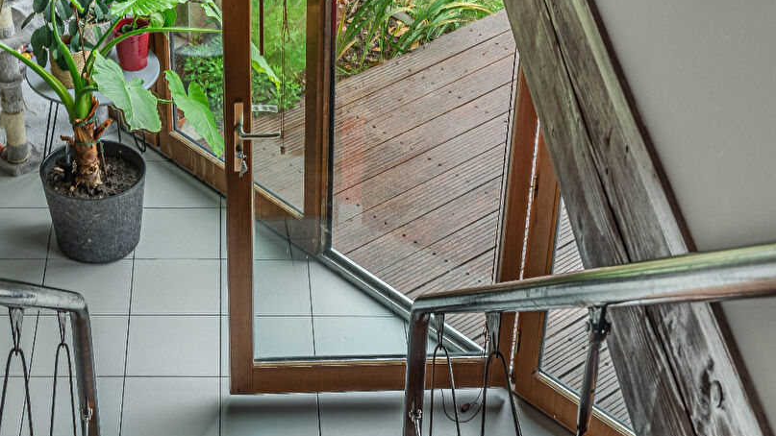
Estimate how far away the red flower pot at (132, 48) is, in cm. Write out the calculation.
Endpoints: (131, 18), (131, 71)
True size ≈ 21.7 cm
Size in the image = 71 - 18 = 53 px
Focal length ≈ 1170 px
Depth = focal length × true size / size in the image = 1170 × 21.7 / 53 = 479.0 cm
